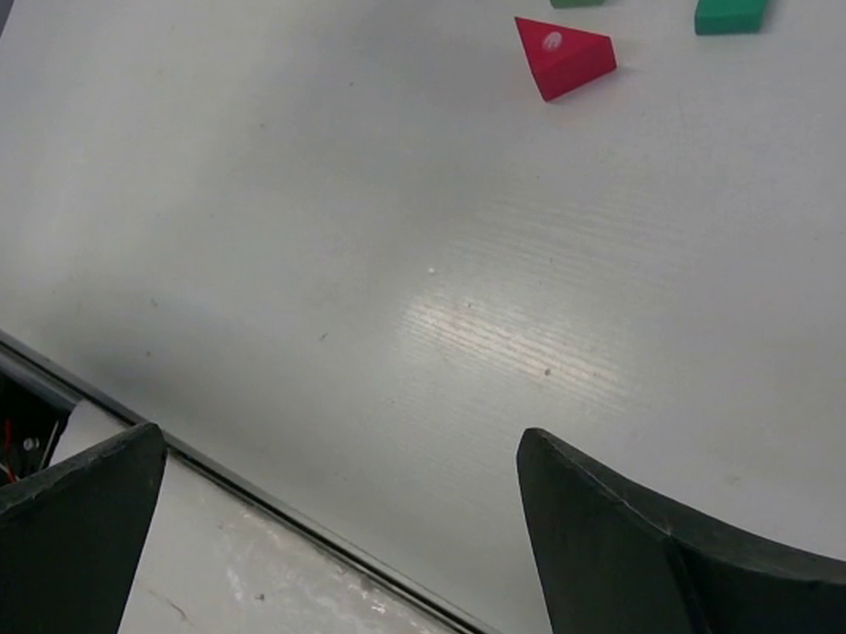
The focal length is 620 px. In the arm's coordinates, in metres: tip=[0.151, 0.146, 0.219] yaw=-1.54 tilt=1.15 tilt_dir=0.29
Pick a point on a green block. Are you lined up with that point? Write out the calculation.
Green block: pixel (718, 13)
Spot straight below the gripper: (550, 468)
Offset right in the picture: about 0.101 m
Offset up in the picture: about 0.221 m
Picture right, in the arm's axes = (cos(yaw), sin(yaw)) = (cos(-1.54), sin(-1.54)) = (0.031, -1.000)
Picture up, in the arm's axes = (-sin(yaw), cos(yaw)) = (1.000, 0.031)
Move = offset right * picture right + offset up * picture up = 0.101 * (0.031, -1.000) + 0.221 * (1.000, 0.031) = (0.224, -0.094) m
Goal = tip + move = (0.151, 0.146) + (0.224, -0.094) = (0.375, 0.052) m
Length of the move = sqrt(0.224^2 + (-0.094)^2) = 0.243 m
Lined up (within 0.02 m)? 0.243 >= 0.02, so no
